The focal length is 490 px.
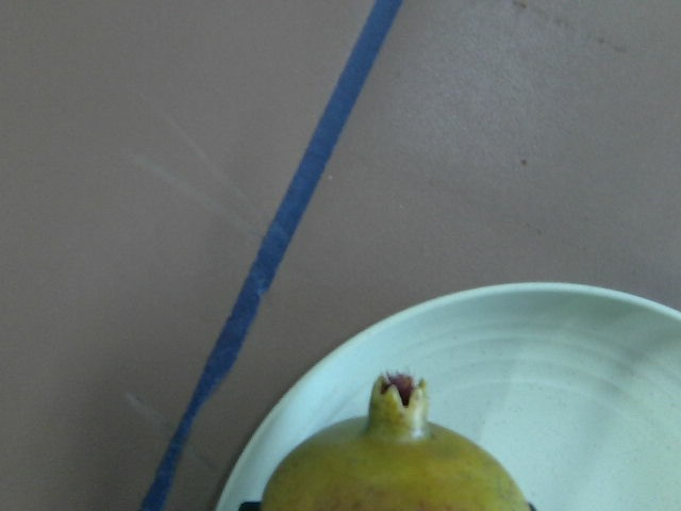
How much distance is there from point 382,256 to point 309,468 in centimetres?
9.2

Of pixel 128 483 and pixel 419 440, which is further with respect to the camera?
pixel 128 483

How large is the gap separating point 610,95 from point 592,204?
4.5 cm

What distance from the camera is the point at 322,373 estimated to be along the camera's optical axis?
16.7 cm

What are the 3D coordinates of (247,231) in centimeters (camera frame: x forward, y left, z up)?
(19.6, 3.8, 0.9)

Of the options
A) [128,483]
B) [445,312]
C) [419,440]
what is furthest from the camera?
[128,483]

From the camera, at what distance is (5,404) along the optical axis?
0.638 feet

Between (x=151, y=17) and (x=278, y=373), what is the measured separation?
151mm

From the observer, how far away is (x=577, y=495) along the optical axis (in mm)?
186

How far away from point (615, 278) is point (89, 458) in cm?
21.9

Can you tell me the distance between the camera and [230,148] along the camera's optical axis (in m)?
0.196

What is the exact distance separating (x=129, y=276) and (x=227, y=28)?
0.107m

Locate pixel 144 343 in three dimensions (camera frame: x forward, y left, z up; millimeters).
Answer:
(195, 78, -35)

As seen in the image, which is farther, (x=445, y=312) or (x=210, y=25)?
(x=210, y=25)

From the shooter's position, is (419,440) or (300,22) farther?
(300,22)

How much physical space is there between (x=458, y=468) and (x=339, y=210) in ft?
0.354

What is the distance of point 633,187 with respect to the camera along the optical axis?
0.640 feet

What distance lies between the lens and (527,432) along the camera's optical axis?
18.7 cm

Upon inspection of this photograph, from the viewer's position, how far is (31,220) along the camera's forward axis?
0.643 ft

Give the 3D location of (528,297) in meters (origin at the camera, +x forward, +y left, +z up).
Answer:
(0.168, -0.064, -0.015)

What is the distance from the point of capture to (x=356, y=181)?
0.643ft

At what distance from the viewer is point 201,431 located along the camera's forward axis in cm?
19.4

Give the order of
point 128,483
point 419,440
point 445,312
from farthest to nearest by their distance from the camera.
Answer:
point 128,483 → point 445,312 → point 419,440
